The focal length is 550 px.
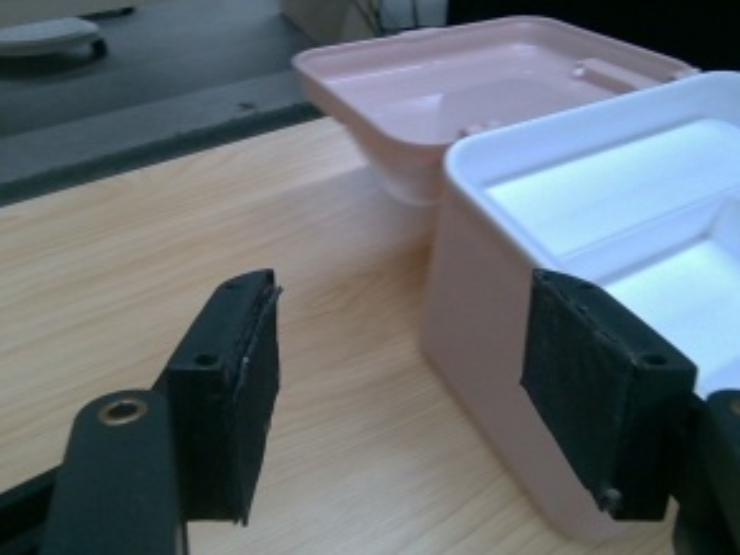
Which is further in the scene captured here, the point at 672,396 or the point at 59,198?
the point at 59,198

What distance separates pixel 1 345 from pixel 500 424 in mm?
283

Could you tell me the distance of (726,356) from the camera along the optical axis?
219 mm

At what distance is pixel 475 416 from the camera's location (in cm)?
29.7

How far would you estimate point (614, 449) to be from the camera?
7.4cm

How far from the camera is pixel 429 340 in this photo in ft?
1.036

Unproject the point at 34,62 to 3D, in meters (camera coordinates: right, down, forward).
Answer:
(-1.047, -0.672, 1.661)

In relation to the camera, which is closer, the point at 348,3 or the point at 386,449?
the point at 386,449

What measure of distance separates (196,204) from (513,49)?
10.50 inches

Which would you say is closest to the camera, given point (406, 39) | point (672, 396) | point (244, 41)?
point (672, 396)

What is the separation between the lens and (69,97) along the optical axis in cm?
155.0

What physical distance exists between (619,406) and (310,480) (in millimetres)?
223

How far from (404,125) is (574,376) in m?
0.281

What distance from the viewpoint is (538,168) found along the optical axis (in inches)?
10.96

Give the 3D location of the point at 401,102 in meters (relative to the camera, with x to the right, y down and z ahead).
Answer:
(0.020, -0.116, 0.367)

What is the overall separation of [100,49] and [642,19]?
168.0 centimetres

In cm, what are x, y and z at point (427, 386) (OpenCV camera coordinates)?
(3.2, 6.2, 31.2)

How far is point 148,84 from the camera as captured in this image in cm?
162.1

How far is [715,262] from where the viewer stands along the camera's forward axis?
0.257 m

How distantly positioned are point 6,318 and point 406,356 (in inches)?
9.55

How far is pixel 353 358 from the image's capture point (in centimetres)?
32.2

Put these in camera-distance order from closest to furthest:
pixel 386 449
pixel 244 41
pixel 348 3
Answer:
pixel 386 449 → pixel 348 3 → pixel 244 41

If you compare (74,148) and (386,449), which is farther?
(74,148)
